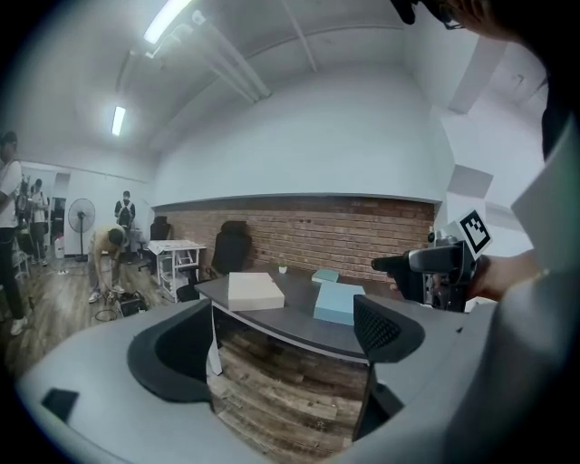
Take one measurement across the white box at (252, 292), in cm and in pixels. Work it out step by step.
True size ≈ 24.6 cm
Edge pixels: (228, 292), (282, 292)
Size in pixels = 282 - 228 = 54 px
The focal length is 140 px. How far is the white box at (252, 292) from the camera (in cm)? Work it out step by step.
Distance from the camera = focal length × true size / size in pixels = 140 × 24.6 / 54 = 63.8 cm
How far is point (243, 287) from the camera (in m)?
0.617
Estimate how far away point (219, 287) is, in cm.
69.8
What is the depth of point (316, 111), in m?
1.078
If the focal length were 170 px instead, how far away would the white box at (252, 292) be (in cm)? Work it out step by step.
Distance from the camera = focal length × true size / size in pixels = 170 × 24.6 / 54 = 77.4 cm
